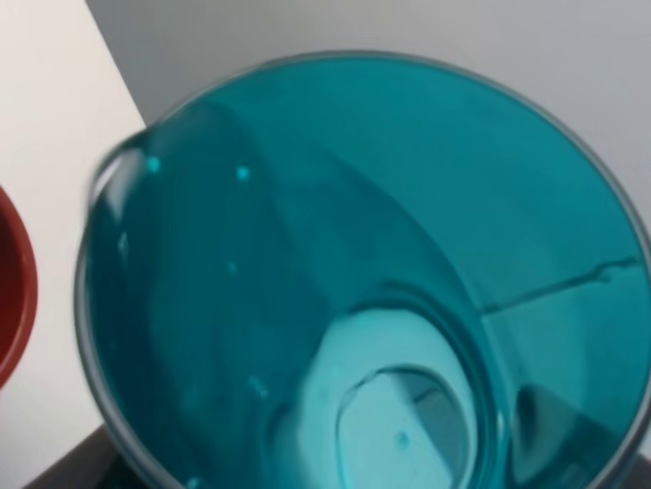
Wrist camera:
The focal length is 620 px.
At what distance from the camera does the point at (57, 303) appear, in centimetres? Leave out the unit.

26.5

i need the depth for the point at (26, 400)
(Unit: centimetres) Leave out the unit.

24.4

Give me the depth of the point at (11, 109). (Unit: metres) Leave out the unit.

0.272

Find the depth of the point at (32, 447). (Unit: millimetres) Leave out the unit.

241

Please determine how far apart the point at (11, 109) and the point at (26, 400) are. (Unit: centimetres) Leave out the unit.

12.4

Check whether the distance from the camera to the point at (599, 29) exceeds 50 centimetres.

No

